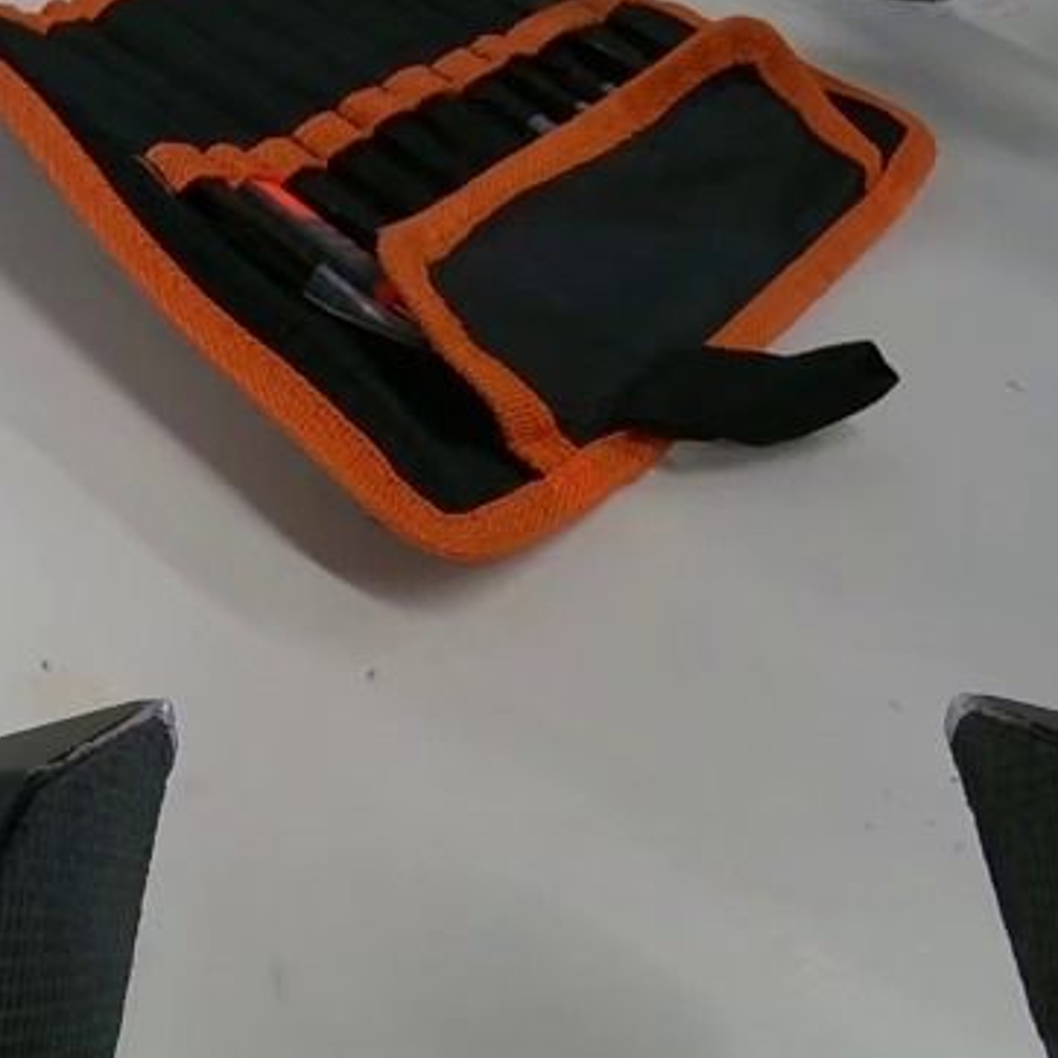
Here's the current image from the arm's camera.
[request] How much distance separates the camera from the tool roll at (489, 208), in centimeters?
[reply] Depth: 21.7 cm.
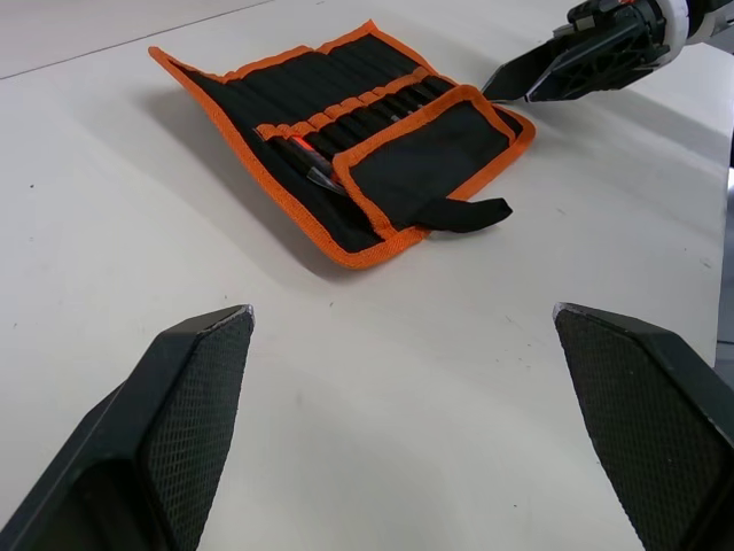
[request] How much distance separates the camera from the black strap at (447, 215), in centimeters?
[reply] Depth: 21.7 cm.
